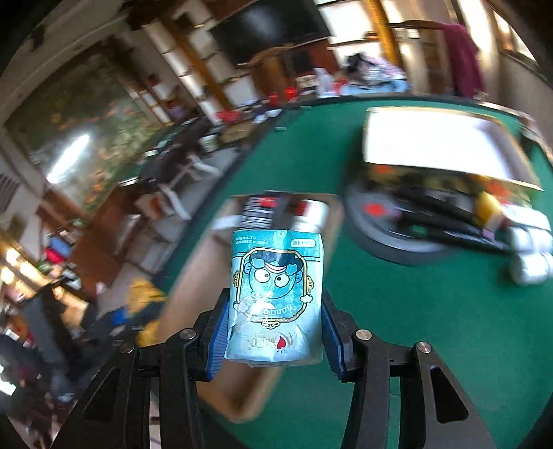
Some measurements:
Question: Along the camera's left-right direction, which way would the pale blue cartoon-face packet located at (277,297) have to move to get farther from the gold-edged lid: left or right?
Answer: left

Question: Which statement about distance from the camera is true: the pale blue cartoon-face packet located at (277,297) is nearer or the gold-edged lid is nearer?
Answer: the pale blue cartoon-face packet is nearer

Question: In the picture, is moving to the gold-edged lid from the centre a move away from or towards the left edge?
Answer: away from

Question: Starting at the camera, which would the arm touch after the shorter straight move, the pale blue cartoon-face packet located at (277,297) or the gold-edged lid?
Answer: the pale blue cartoon-face packet

